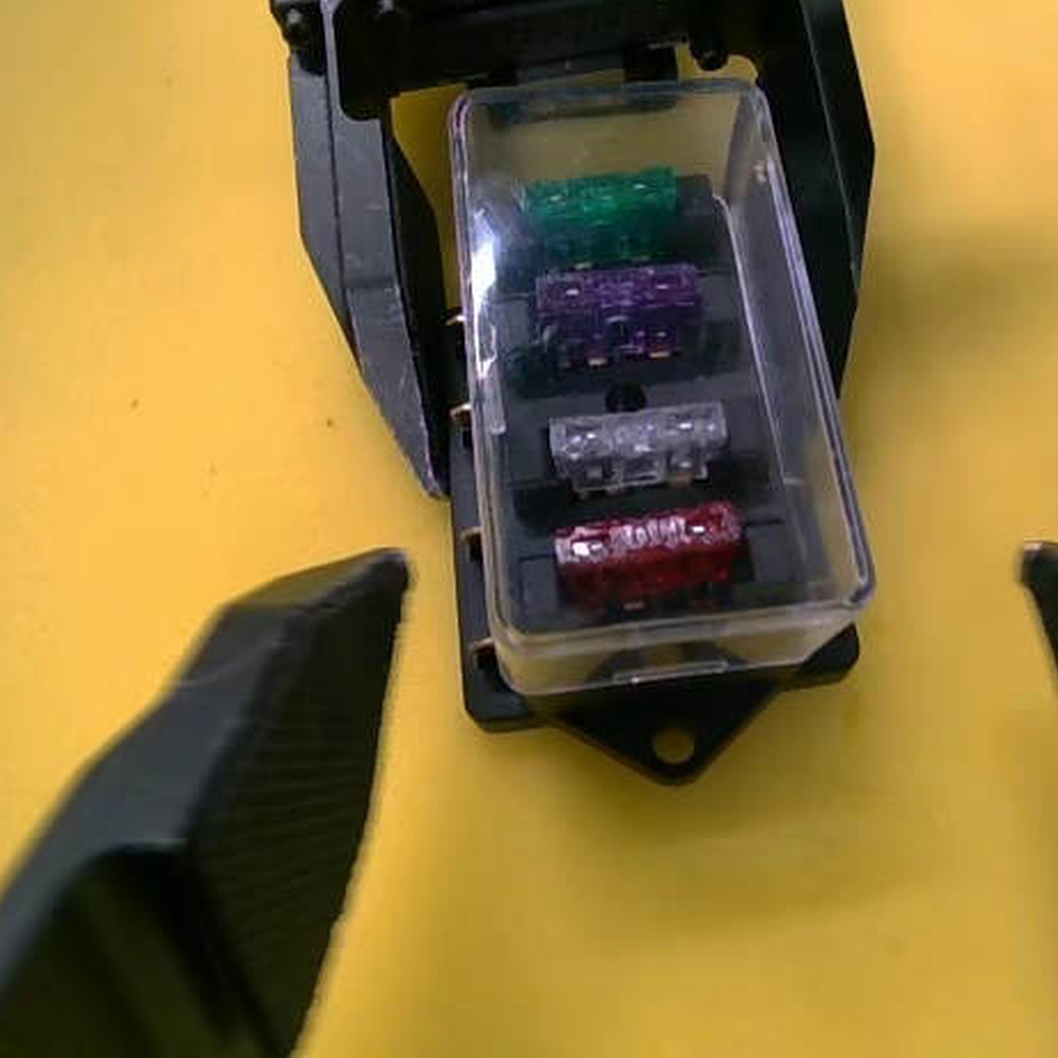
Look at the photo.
How much length does the red fuse have? 0.8 in
What's the depth to the red fuse? 4.1 in
